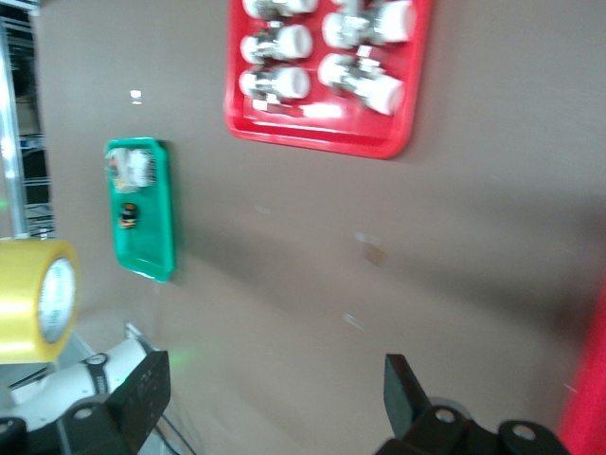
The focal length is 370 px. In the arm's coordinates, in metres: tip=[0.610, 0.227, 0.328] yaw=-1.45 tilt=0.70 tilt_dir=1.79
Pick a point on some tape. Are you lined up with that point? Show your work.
Tape: at (33, 299)
Where the gripper would land if it went straight down: (479, 238)
Offset right in the image ≈ -0.215 m
Offset up in the image ≈ -0.009 m
Image right, in the arm's axes = (cos(yaw), sin(yaw)) = (cos(-1.45), sin(-1.45)) = (0.121, -0.993)
Image up, in the arm's axes = (-sin(yaw), cos(yaw)) = (0.993, 0.121)
Move = offset right · image right + offset up · image up = -0.215 · (0.121, -0.993) + (-0.009) · (0.993, 0.121) = (-0.035, 0.212) m
Target = tip + move = (0.610, 0.227) + (-0.035, 0.212) = (0.575, 0.439) m
Distance to move = √((-0.035)² + 0.212²) = 0.215 m
Lined up (within 0.02 m)? 0.215 ≥ 0.02, so no
